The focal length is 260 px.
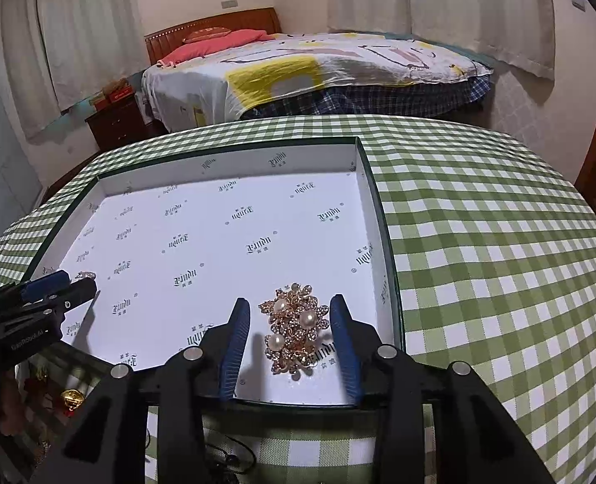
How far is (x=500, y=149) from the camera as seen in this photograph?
0.281 m

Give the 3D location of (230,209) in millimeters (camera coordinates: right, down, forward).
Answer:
(-59, -28, 216)

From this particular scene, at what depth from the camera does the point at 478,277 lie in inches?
5.71

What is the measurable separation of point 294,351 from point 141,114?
89.01 inches

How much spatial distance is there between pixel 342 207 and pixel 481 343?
14.5cm

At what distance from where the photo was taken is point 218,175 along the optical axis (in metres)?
0.252

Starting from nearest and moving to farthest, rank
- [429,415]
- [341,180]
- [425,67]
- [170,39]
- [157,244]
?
[429,415], [157,244], [341,180], [425,67], [170,39]

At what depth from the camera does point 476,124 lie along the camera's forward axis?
1.157 m

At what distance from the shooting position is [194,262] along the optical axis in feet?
0.590

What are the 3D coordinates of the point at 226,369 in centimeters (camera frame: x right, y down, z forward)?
(-2.3, 4.2, 7.4)

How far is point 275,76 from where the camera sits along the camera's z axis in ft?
1.440

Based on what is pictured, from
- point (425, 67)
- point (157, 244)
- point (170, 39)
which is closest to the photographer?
point (157, 244)

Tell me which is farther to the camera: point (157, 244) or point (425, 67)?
point (425, 67)

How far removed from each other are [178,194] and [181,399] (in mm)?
233

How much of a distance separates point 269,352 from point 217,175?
0.627 ft

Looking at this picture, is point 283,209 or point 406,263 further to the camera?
point 283,209

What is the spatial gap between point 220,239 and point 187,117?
0.737 m

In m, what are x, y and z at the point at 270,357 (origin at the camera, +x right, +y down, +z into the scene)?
(-0.014, 0.063, 0.128)

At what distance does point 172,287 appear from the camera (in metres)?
0.166

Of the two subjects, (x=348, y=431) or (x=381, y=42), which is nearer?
(x=348, y=431)

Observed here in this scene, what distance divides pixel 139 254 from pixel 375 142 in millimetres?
299

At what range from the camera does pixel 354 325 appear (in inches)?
3.73

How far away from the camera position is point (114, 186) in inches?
10.50
